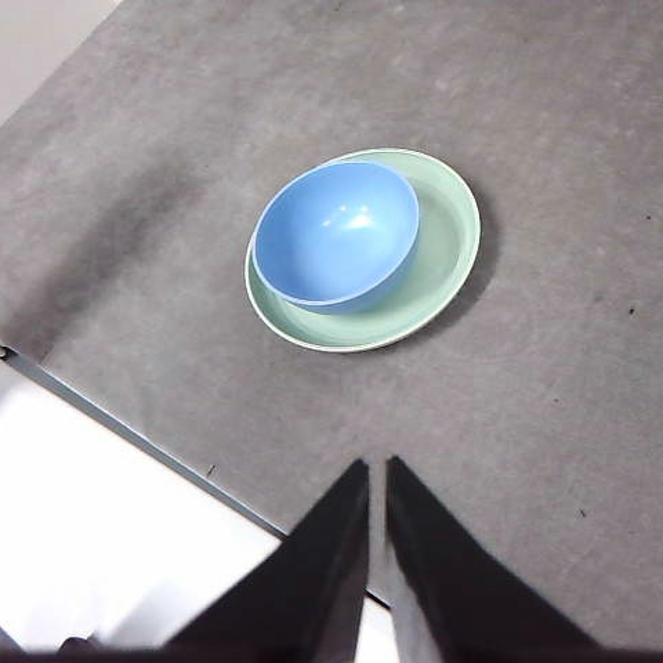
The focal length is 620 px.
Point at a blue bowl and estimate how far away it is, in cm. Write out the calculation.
Location: (333, 238)
Edges: (253, 237), (416, 237)
Size in the image = 416 - 253 = 163 px
Real size ≈ 12.9 cm
Distance from the camera = focal length * real size / size in the image = 620 * 12.9 / 163 = 49.1 cm
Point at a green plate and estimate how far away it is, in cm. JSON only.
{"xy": [448, 206], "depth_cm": 51.4}
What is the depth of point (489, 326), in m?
0.46
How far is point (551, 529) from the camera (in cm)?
38.8
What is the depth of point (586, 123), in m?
0.53
